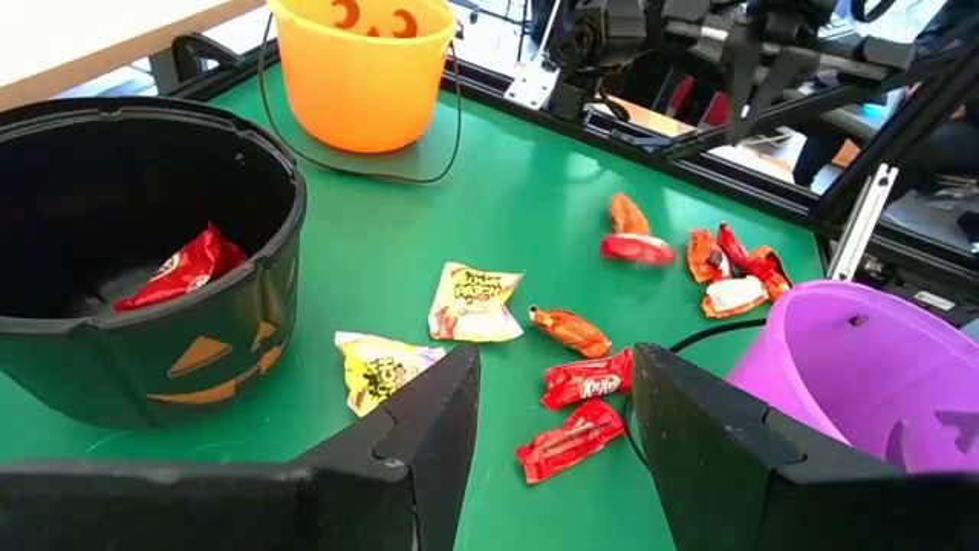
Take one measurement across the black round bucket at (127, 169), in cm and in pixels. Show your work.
Actual size ≈ 19.5 cm
Edge pixels: (152, 98), (152, 426)
Size in pixels = 426 - 98 = 328 px
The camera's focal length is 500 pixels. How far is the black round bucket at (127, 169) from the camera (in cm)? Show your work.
Distance from the camera = focal length × actual size / size in pixels = 500 × 19.5 / 328 = 29.7 cm
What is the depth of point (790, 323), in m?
0.337
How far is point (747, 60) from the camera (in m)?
0.391
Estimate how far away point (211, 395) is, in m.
0.275
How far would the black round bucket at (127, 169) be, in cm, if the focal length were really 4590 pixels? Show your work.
Distance from the camera = focal length × actual size / size in pixels = 4590 × 19.5 / 328 = 272.9 cm
